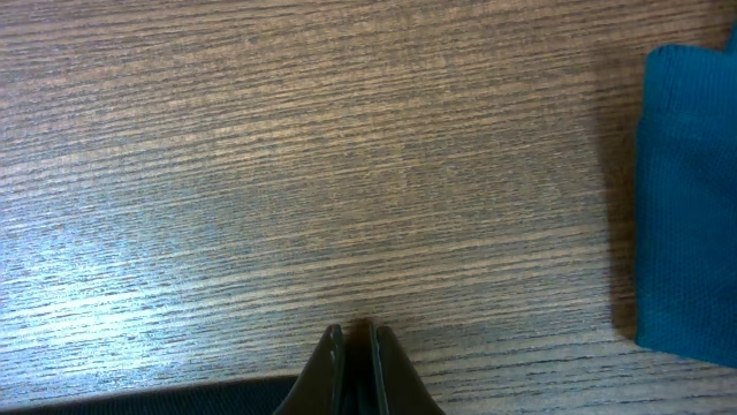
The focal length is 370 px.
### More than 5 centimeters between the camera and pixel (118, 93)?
yes

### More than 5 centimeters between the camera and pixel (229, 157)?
yes

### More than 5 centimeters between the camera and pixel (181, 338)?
yes

